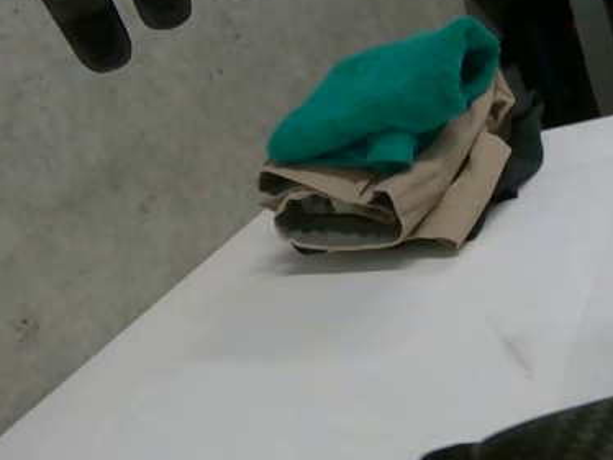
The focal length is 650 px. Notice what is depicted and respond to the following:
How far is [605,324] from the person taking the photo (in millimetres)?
387

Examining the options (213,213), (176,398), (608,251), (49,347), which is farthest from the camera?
(213,213)

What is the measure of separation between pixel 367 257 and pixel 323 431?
246 mm

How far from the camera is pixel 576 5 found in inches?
62.91

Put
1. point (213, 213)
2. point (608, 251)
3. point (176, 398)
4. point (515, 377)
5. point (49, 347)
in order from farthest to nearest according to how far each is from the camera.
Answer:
point (213, 213), point (49, 347), point (176, 398), point (608, 251), point (515, 377)

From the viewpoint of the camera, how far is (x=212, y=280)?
2.598 feet

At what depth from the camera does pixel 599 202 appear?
529 millimetres

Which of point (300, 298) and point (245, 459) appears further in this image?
point (300, 298)

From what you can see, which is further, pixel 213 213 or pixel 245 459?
pixel 213 213

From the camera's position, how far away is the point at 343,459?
0.387 metres

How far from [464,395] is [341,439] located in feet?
0.267

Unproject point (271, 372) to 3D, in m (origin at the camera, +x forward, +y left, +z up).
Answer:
(0.518, 0.027, -0.113)

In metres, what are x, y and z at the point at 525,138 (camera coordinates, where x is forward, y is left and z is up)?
(0.651, -0.227, 0.095)

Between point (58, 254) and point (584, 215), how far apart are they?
546 millimetres

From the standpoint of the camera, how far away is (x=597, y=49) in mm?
1625

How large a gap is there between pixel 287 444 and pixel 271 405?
54 mm

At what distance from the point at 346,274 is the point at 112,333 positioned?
12.17 inches

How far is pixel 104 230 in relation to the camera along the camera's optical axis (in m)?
0.774

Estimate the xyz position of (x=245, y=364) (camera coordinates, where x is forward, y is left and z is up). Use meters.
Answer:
(0.550, 0.051, -0.113)

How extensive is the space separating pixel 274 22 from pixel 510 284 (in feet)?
2.384

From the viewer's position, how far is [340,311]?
0.559 m

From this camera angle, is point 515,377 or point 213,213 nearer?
point 515,377

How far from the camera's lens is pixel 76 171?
0.756 metres
